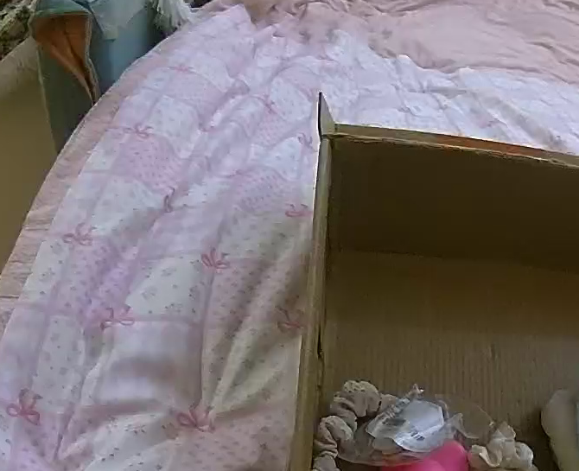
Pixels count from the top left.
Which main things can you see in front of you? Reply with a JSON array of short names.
["cardboard box", "patchwork-patterned bed cover", "beige scrunchie", "clear plastic packaging", "bright pink item"]
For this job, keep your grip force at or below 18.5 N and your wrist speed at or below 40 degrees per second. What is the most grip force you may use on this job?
18.5 N
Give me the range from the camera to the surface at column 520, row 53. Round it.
The camera sees the surface at column 520, row 53 at a depth of 105cm.
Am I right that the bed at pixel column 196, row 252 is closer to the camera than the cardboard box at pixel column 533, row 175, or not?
No
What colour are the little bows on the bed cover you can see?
Dark pink
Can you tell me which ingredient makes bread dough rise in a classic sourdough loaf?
A sourdough starter
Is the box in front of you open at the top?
Yes, the box is open at the top.
